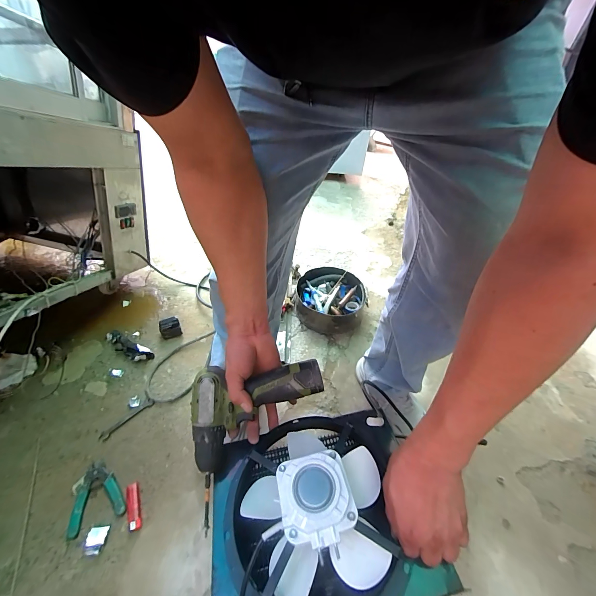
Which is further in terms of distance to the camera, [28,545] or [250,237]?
[28,545]

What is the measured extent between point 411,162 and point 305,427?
43.7 centimetres

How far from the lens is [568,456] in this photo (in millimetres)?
680

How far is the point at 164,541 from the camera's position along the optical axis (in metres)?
0.54

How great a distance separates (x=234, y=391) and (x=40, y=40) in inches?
55.12

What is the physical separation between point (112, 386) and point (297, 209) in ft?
2.23

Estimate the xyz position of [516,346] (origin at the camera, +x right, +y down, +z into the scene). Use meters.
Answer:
(0.191, 0.042, 0.251)

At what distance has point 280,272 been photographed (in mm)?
565

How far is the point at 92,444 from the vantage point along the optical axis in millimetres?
649

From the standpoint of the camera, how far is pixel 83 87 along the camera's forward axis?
702 mm

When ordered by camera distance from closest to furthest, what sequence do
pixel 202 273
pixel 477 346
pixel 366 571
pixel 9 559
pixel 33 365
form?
pixel 477 346 < pixel 366 571 < pixel 9 559 < pixel 33 365 < pixel 202 273

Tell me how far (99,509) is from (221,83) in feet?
2.48

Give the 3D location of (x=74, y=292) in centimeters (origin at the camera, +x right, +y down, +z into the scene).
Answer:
(-61.7, -1.6, 79.3)

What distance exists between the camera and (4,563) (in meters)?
0.48

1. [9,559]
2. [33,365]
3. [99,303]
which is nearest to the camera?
[9,559]

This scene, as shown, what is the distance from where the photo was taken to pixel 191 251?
1.17m

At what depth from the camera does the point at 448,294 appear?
43.6cm

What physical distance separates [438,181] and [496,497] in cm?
65.4

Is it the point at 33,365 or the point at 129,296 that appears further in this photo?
the point at 129,296

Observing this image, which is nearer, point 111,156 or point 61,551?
point 61,551

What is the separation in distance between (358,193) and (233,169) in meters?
1.60

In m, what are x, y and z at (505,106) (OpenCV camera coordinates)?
(0.242, -0.223, 0.335)

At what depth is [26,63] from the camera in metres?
0.97
